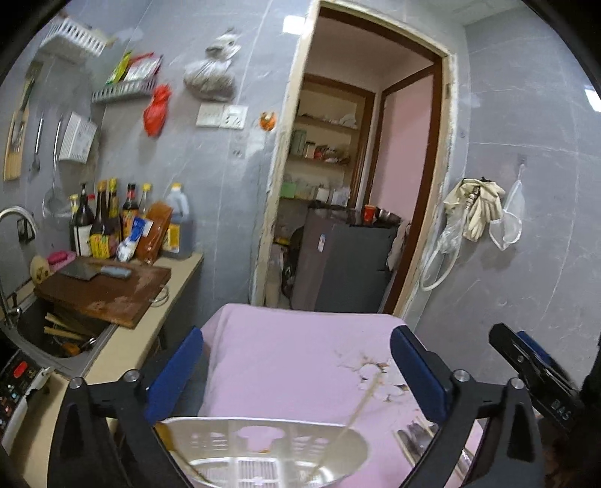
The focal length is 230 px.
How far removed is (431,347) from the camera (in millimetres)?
950

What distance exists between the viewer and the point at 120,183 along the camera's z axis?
2.159ft

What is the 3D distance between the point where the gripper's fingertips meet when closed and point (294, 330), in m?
0.389

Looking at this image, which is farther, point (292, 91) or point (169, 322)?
point (169, 322)

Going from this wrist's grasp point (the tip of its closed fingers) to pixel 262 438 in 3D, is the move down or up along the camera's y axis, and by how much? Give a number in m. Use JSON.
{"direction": "down", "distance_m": 0.209}

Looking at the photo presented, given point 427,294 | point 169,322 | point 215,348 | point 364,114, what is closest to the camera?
point 215,348

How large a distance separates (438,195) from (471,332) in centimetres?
61.4

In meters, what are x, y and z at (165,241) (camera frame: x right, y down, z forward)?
(-0.438, -0.068, 0.683)

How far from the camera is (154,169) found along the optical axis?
67.2 centimetres

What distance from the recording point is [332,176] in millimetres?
2122

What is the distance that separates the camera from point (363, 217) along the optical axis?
147.3 centimetres

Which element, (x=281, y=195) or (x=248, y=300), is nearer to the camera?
(x=248, y=300)

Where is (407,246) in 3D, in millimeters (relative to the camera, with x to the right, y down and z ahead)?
(554, -75, 1064)

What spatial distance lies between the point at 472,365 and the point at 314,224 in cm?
123.0

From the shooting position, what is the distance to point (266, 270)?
90.1 centimetres

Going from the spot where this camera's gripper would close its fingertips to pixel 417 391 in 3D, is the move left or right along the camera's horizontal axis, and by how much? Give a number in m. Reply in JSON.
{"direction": "right", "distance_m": 0.051}

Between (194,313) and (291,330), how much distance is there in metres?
0.579

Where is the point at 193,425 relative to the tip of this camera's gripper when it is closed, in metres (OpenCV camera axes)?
(-0.093, 0.112, 0.024)

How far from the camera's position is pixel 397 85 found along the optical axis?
1340mm

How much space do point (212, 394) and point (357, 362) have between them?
29.3 centimetres

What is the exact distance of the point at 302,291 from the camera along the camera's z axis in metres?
1.654

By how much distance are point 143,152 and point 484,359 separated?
4.960 ft

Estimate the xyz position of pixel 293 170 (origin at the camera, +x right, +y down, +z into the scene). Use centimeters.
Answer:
(-3.4, -85.3, 204.0)

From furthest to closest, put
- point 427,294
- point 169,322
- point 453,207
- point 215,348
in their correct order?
1. point 427,294
2. point 169,322
3. point 453,207
4. point 215,348

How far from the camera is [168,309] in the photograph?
47.4 centimetres

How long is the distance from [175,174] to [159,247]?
10.48 inches

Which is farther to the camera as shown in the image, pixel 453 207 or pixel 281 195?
pixel 281 195
